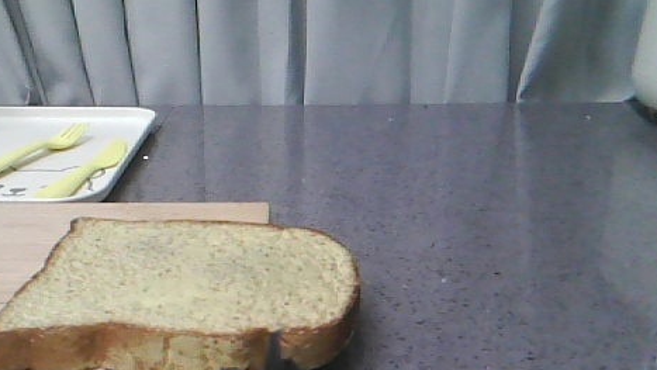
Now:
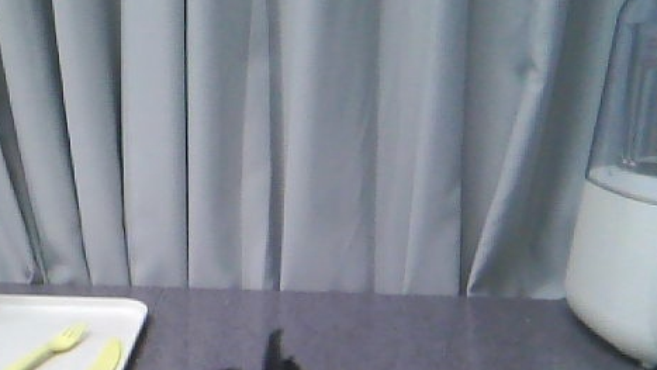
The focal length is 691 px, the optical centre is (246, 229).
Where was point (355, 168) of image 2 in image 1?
out of view
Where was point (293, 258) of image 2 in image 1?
[318, 64]
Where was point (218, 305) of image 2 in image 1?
[236, 117]
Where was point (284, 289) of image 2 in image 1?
[309, 102]
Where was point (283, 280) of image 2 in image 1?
[307, 92]
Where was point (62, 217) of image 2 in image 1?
[57, 25]
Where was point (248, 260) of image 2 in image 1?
[268, 73]
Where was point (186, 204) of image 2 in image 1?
[195, 6]
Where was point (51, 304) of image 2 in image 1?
[49, 116]
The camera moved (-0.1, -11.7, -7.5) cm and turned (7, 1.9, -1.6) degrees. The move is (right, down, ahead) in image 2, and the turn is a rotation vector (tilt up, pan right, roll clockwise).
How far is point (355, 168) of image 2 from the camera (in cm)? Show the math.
Same point in image 1: out of view, so can't triangulate
Depth ≈ 80.1 cm
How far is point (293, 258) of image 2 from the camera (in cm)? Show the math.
Same point in image 1: (318, 64)
Lens distortion: small
Corrected for the turn = (318, 64) rotated by (-7, -1.9, 1.6) degrees = (297, 153)
Shift in y = 153 - 258 = -105 px
Pixels from centre = 153 - 229 = -76 px
Depth = (focal length × move down - pixels from centre × move ahead) / shift = (691 × (-11.7) - (-76) × (-7.5)) / (-105) = (-8084.7 - 570) / (-105) = -8654.7 / (-105) = 82.4 cm
